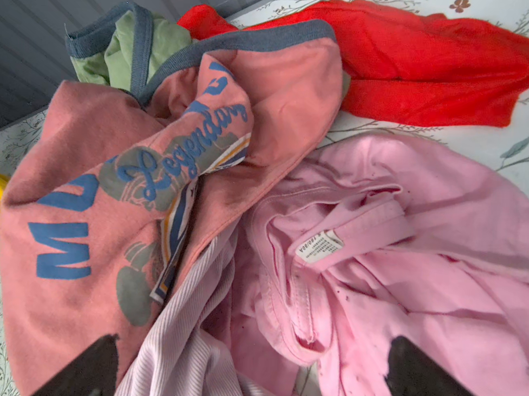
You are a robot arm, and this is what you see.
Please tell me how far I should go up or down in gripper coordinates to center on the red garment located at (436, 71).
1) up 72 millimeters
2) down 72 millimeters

1)

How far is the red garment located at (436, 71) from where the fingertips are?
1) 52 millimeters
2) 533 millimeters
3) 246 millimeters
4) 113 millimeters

3)

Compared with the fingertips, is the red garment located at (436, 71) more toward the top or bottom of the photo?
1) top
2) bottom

1)

